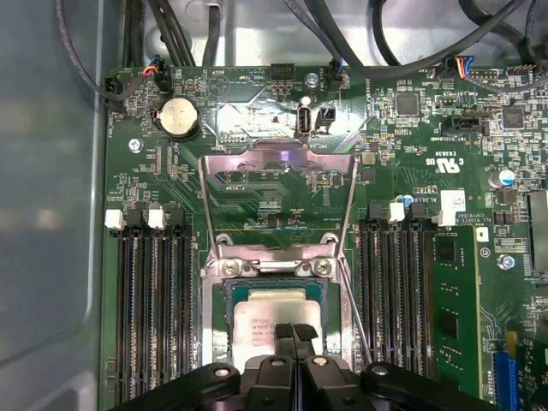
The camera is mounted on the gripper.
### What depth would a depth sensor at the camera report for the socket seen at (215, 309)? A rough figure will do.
17 centimeters

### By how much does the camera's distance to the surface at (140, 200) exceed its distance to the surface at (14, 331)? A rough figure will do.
6 centimeters

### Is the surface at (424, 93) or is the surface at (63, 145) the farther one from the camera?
The surface at (424, 93)

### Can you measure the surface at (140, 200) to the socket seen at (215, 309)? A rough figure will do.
7 centimeters

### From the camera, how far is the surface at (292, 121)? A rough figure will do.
18 centimeters

